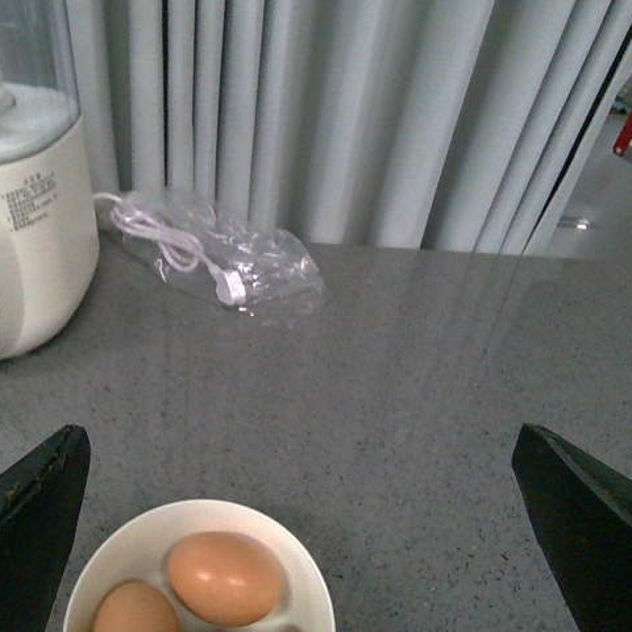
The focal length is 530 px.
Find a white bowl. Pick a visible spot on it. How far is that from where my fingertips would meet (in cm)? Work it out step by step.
Where the fingertips would meet: pixel (290, 440), depth ≈ 10.0 cm
White bowl: pixel (134, 552), depth ≈ 25.6 cm
Forward = object depth - fingertip depth = 25.6 - 10.0 = 15.6 cm
Right of the fingertips ≈ -6.4 cm
Down from the fingertips ≈ 9.0 cm
Straight-line distance = sqrt(forward^2 + right^2 + down^2) = sqrt(15.6^2 + (-6.4)^2 + 9.0^2) = 19.1 cm
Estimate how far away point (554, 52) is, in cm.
50.8
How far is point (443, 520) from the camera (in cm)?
32.9
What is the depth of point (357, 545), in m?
0.311
